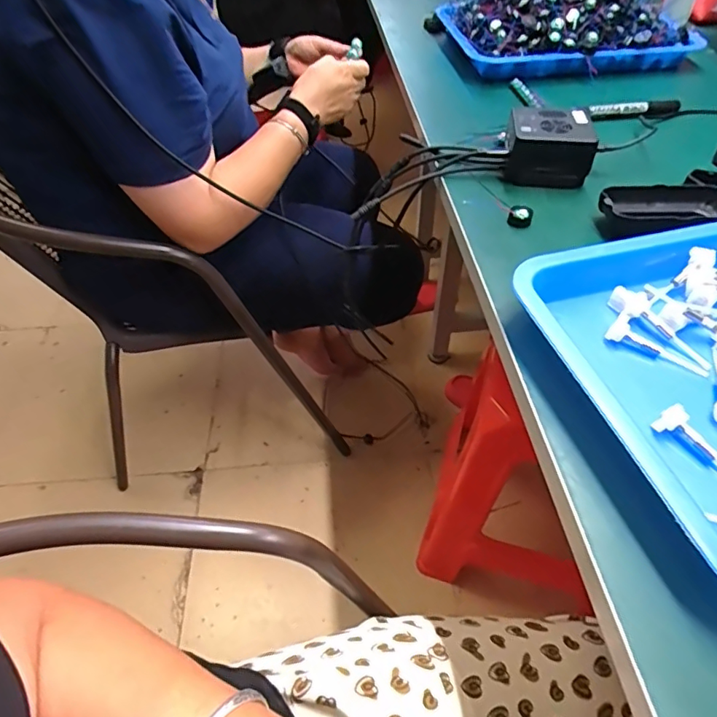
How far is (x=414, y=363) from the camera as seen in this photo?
1420 mm

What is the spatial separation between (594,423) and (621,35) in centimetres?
63.5

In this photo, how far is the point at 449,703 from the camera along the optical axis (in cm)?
40.4

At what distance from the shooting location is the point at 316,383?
4.417 ft

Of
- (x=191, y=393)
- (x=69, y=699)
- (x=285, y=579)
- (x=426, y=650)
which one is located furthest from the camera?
(x=191, y=393)

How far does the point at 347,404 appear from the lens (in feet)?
3.950

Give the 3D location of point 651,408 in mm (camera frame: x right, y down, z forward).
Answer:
(185, 31, 320)

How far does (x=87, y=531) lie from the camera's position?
0.381m

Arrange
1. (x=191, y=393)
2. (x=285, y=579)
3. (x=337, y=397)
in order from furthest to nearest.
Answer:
1. (x=191, y=393)
2. (x=337, y=397)
3. (x=285, y=579)

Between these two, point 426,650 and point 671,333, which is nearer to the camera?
point 671,333

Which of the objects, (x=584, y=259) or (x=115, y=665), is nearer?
(x=115, y=665)

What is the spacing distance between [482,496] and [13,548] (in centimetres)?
59.4

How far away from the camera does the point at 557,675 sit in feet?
1.426

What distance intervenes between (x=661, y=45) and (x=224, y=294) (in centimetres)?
71.2

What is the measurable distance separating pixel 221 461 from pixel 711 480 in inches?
41.97

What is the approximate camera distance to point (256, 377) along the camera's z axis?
1325 millimetres

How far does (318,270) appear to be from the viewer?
30.73 inches

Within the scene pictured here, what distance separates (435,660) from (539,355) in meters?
0.275

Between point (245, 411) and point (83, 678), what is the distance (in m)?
1.048

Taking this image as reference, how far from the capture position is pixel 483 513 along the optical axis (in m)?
0.788

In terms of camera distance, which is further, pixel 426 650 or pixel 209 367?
pixel 209 367

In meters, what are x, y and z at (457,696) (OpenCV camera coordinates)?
(0.080, 0.272, 0.408)

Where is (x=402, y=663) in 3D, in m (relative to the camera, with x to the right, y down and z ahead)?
(0.037, 0.255, 0.424)
